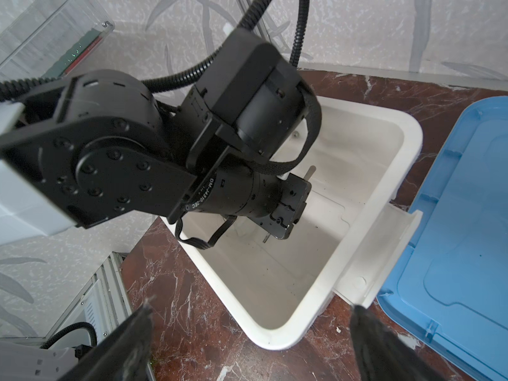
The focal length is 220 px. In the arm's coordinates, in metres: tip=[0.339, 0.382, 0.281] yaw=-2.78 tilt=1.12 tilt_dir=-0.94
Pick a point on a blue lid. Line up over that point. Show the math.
Blue lid: pixel (471, 290)
Spot straight below the gripper: (306, 326)
Offset right in the picture ≈ 0.151 m
Offset up in the picture ≈ 0.036 m
Picture right, in the arm's axes = (cos(yaw), sin(yaw)) = (cos(-2.78), sin(-2.78)) = (-0.935, -0.354)
Picture up, in the arm's axes = (-sin(yaw), cos(yaw)) = (0.354, -0.935)
Move = offset right × picture right + offset up × picture up = 0.151 × (-0.935, -0.354) + 0.036 × (0.354, -0.935) = (-0.128, -0.087) m
Goal = tip + move = (0.339, 0.382) + (-0.128, -0.087) = (0.211, 0.295) m
Length of the move = √((-0.128)² + (-0.087)²) = 0.155 m
Lined up to begin with (within 0.02 m)? 0.155 ≥ 0.02, so no
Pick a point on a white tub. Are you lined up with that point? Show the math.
White tub: pixel (333, 264)
Spot straight below the gripper: (306, 326)
Offset right in the picture ≈ 0.029 m
Offset up in the picture ≈ 0.040 m
Picture right, in the arm's axes = (cos(yaw), sin(yaw)) = (cos(-2.78), sin(-2.78)) = (-0.935, -0.354)
Picture up, in the arm's axes = (-sin(yaw), cos(yaw)) = (0.354, -0.935)
Move = offset right × picture right + offset up × picture up = 0.029 × (-0.935, -0.354) + 0.040 × (0.354, -0.935) = (-0.013, -0.048) m
Goal = tip + move = (0.339, 0.382) + (-0.013, -0.048) = (0.326, 0.334) m
Length of the move = √((-0.013)² + (-0.048)²) = 0.050 m
Lined up (within 0.02 m)? 0.050 ≥ 0.02, so no
